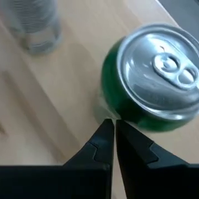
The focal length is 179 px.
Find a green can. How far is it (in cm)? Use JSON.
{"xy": [160, 77], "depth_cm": 9.8}
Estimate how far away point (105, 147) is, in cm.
6.9
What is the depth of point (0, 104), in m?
0.244
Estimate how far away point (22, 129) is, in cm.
24.0
